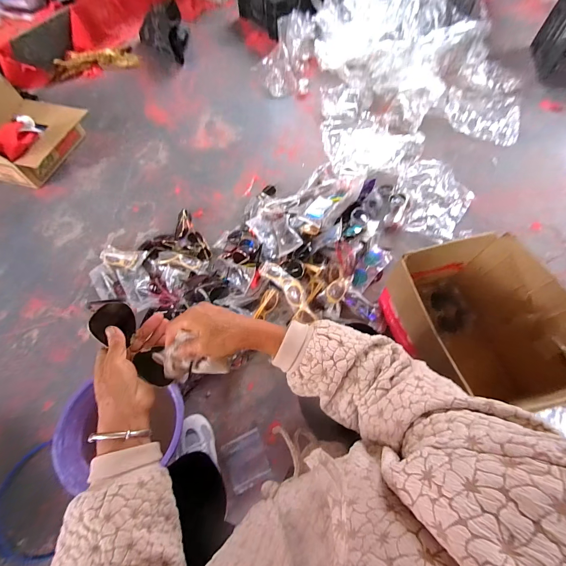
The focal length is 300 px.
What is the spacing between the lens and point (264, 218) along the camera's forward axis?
3.485 ft

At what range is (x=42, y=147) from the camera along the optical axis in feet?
3.94

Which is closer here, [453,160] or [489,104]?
[453,160]

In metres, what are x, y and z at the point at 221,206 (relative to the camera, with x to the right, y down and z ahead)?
(-0.239, -0.299, 1.151)

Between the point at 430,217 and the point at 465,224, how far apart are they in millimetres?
222

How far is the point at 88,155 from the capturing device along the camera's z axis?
132.2 centimetres

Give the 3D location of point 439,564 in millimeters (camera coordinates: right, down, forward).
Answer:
(80, 143, 151)

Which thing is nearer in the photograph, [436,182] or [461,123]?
[436,182]

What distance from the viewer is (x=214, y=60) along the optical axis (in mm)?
1643

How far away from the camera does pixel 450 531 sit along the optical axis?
0.15 meters

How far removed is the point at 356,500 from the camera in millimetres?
210

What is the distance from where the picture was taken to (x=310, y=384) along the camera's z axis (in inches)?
13.47

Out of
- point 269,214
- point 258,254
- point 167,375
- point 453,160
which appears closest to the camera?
point 167,375

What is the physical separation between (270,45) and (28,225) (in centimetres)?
154.4

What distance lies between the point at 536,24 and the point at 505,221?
5.054 feet

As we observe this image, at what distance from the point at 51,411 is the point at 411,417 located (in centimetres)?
98.1

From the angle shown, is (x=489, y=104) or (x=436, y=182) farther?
(x=489, y=104)

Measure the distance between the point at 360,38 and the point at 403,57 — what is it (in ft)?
0.77

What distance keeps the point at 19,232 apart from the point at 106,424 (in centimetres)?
113.9

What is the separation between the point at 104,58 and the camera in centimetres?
167.6

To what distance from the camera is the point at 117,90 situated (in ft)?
5.13

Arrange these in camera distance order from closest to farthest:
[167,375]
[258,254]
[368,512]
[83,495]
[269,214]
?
[368,512] → [83,495] → [167,375] → [258,254] → [269,214]

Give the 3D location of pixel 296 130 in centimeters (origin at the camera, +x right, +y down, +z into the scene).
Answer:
(6.1, -68.1, 132.2)
